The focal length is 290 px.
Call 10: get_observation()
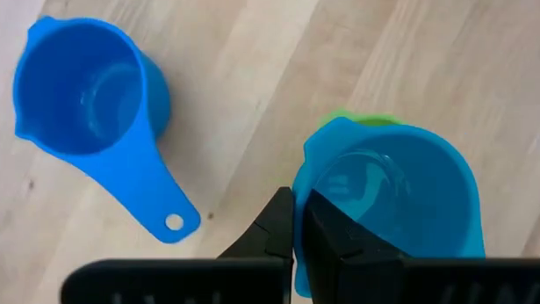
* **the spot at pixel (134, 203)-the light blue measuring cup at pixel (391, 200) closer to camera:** the light blue measuring cup at pixel (391, 200)
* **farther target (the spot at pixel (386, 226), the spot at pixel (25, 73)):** the spot at pixel (25, 73)
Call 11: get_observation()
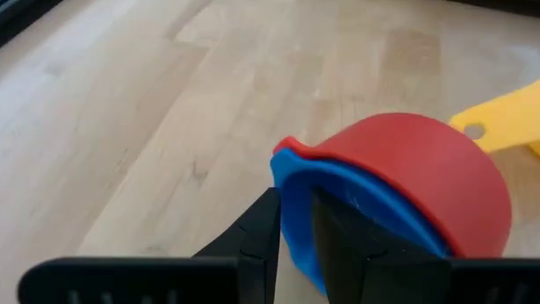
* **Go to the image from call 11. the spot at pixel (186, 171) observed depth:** 0.17 m
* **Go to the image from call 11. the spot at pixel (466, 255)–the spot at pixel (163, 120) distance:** 0.18 m
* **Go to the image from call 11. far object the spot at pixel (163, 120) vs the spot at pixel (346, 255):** the spot at pixel (163, 120)
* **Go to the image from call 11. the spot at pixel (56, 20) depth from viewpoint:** 0.25 m
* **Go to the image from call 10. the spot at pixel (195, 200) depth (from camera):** 0.20 m
